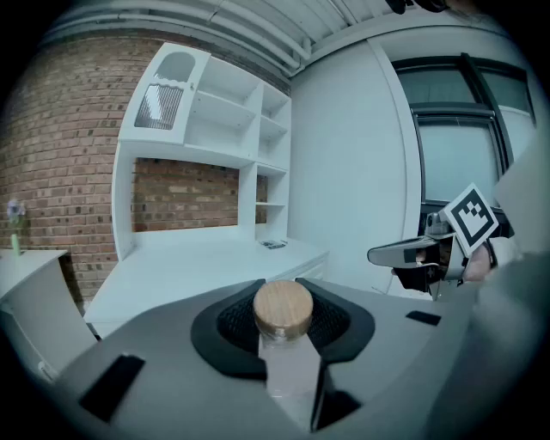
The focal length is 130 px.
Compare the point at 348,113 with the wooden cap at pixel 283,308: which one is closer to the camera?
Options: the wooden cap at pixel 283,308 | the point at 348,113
the wooden cap at pixel 283,308
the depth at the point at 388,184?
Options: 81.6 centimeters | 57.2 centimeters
57.2 centimeters
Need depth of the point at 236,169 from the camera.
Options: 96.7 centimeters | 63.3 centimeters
96.7 centimeters
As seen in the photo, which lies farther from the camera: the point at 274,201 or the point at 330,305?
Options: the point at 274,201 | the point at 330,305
the point at 274,201
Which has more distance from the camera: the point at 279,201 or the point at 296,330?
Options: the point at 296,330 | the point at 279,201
the point at 279,201
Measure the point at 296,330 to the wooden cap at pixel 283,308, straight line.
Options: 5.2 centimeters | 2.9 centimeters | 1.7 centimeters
1.7 centimeters
